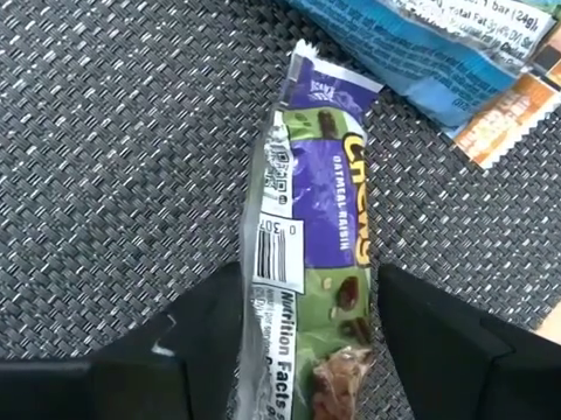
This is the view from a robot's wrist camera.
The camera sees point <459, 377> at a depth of 66 mm.
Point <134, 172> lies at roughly 101 mm from the camera.
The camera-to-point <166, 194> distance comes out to 104 mm.
